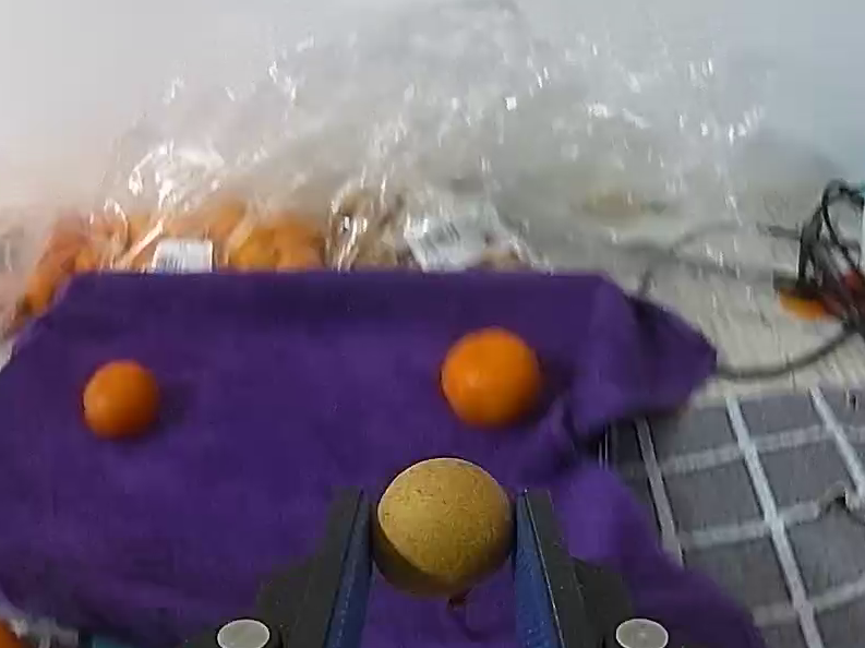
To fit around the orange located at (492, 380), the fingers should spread 0.042 metres.
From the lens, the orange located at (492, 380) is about 0.277 metres away.
